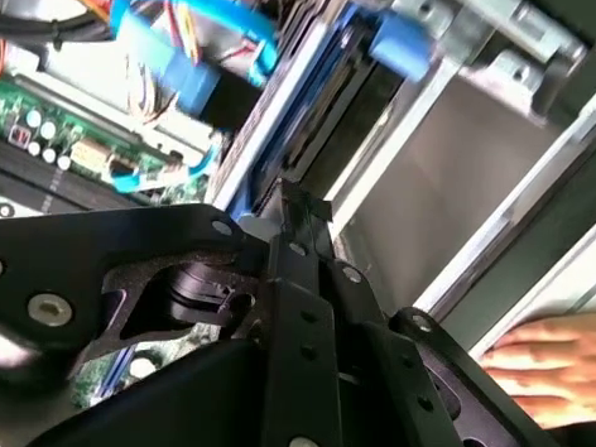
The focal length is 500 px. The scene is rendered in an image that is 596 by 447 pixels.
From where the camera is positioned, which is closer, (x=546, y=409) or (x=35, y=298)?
(x=35, y=298)

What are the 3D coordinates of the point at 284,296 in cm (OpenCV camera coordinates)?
(-0.3, 1.4, 9.3)

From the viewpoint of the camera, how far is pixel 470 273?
17.3cm

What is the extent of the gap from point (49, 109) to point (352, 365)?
0.261 m

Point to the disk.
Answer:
(394, 42)

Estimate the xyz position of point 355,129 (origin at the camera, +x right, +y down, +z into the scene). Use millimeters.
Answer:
(18, -30, 164)

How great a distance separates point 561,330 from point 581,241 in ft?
0.862

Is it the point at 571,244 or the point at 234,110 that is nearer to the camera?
the point at 234,110

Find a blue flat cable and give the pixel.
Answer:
(214, 5)

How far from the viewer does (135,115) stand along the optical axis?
0.949ft

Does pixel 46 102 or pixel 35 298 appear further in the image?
pixel 46 102

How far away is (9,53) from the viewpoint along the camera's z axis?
27.4 cm

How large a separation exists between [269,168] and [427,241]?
100 millimetres

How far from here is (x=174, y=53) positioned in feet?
0.330

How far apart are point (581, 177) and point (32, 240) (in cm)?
15.0

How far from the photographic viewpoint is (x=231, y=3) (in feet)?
0.596

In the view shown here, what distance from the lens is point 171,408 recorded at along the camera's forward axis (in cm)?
6.7

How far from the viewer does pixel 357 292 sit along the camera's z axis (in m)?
0.123

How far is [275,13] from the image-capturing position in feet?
0.850
